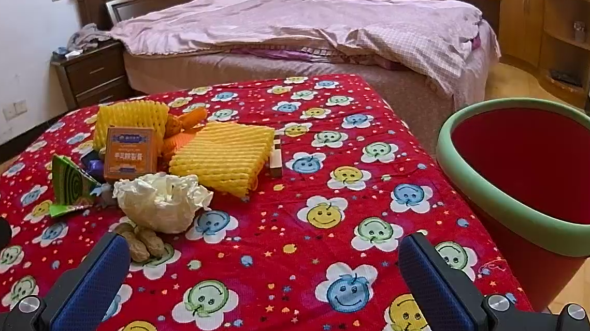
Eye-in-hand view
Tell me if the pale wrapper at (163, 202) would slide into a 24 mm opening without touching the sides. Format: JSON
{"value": false}
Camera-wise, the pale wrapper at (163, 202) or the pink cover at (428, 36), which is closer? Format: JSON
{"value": "pale wrapper"}
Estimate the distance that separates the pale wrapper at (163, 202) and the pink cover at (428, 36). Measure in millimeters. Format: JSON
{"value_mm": 852}
